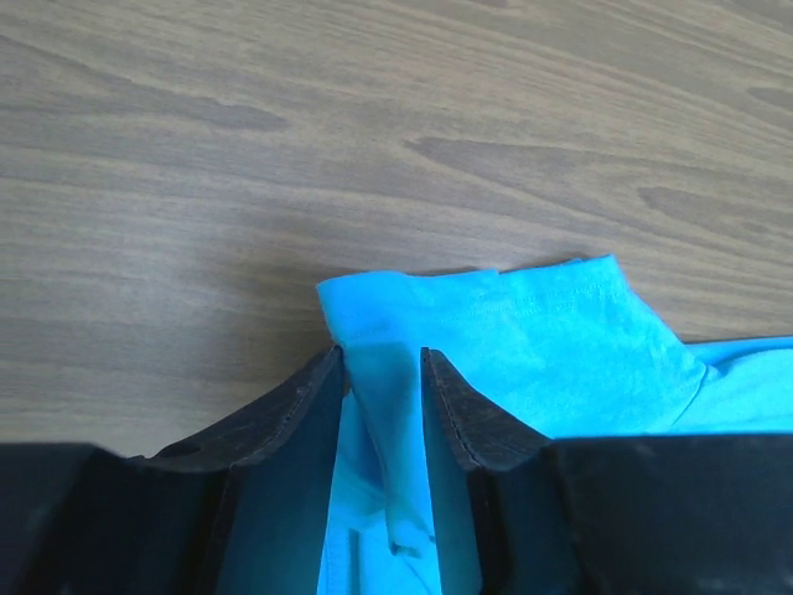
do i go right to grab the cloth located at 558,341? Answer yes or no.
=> Yes.
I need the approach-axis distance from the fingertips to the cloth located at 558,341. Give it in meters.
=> About 0.042 meters, forward only.
